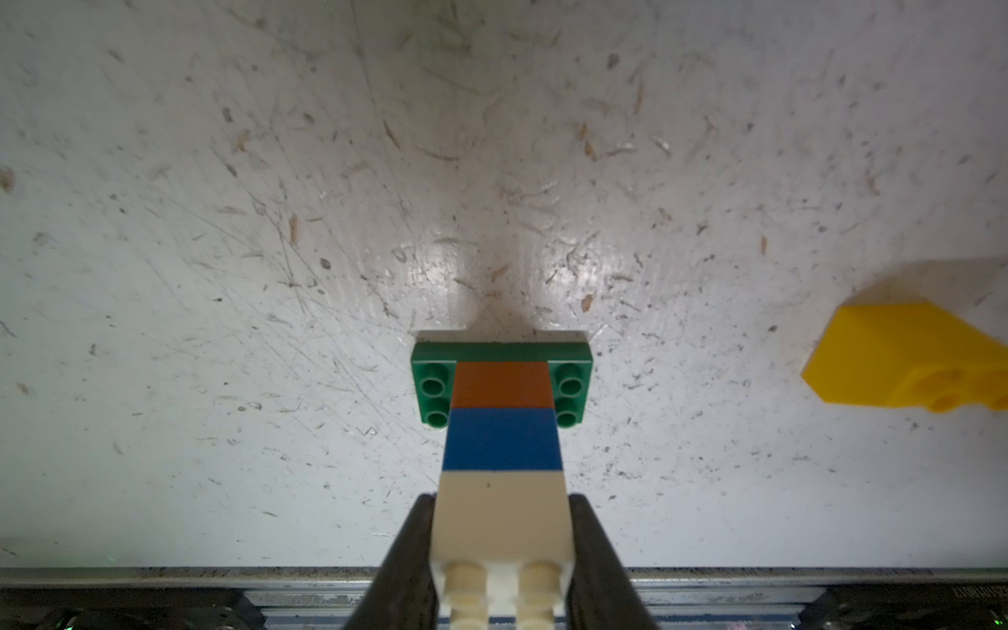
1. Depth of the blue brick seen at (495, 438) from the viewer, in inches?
3.7 inches.
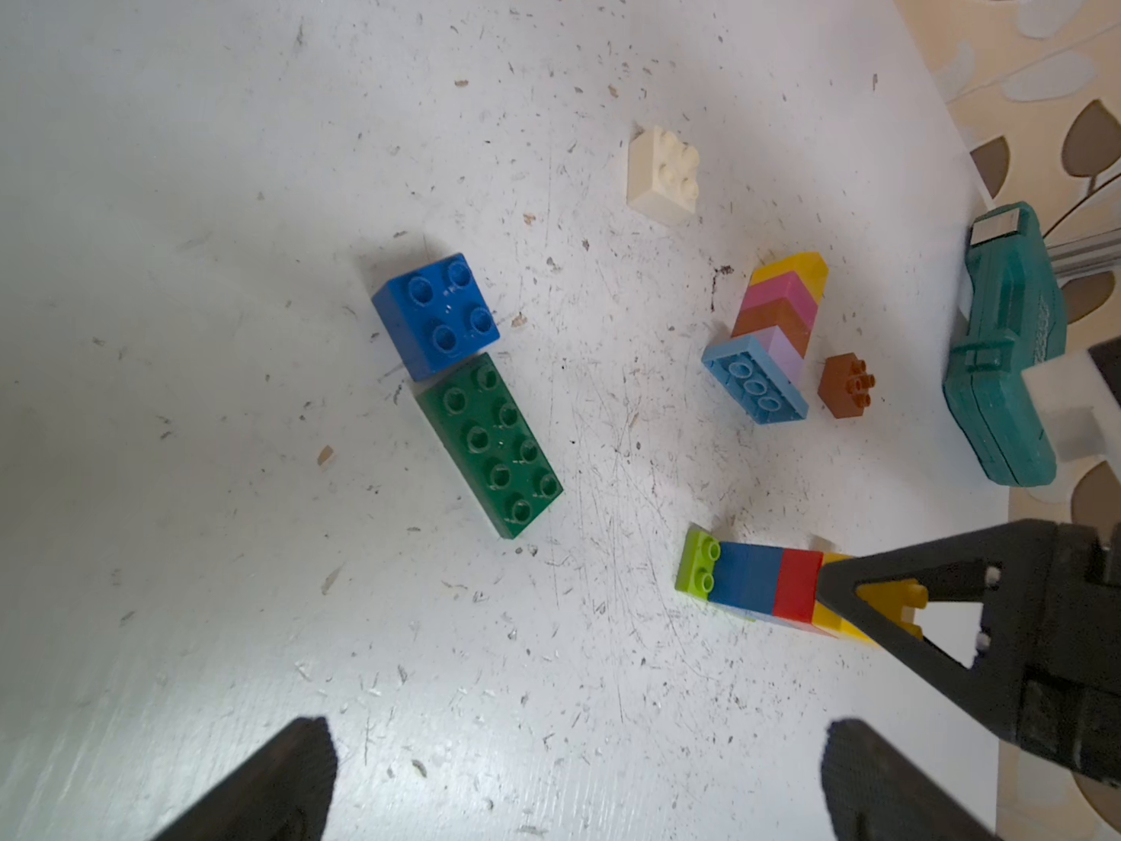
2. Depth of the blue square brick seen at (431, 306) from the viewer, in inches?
6.9 inches.
